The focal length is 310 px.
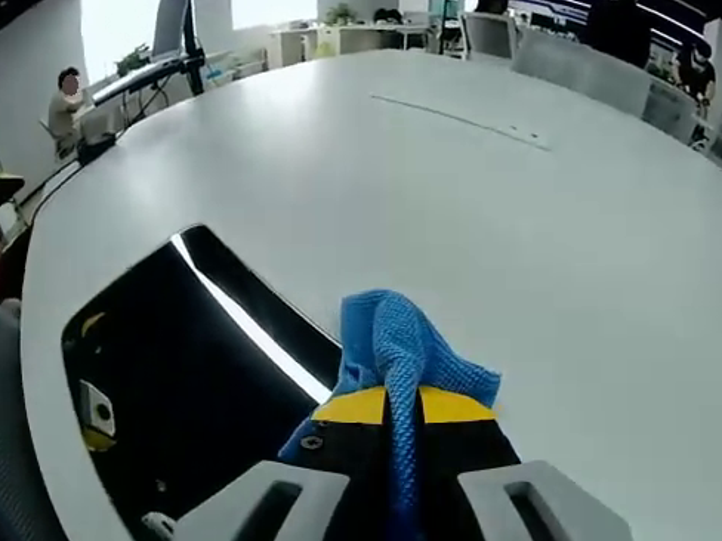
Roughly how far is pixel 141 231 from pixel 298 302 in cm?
18.1

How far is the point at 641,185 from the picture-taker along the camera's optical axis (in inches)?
10.47

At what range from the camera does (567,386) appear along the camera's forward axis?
4.94 inches

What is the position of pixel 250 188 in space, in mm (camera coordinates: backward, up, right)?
(-263, 72, -100)

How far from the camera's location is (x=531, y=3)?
336.0 cm

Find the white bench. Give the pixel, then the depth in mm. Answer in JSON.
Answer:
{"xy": [517, 231], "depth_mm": 209}

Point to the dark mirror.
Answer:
[198, 371]

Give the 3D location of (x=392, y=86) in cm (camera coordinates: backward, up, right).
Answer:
(-50.6, 34.1, 5.3)

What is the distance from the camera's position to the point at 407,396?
0.100m

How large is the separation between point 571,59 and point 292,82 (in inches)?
32.07

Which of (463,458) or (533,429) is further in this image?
(533,429)

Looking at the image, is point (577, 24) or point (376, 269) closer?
point (376, 269)

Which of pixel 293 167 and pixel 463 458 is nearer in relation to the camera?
pixel 463 458

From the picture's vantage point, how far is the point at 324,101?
447mm

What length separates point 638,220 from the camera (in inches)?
8.51

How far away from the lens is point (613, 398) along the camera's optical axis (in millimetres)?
114

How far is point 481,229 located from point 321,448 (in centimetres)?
18.6

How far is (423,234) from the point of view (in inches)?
8.27

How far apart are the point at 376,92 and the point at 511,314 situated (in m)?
0.459

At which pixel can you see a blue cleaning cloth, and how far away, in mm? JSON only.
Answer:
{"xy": [397, 352], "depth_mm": 117}
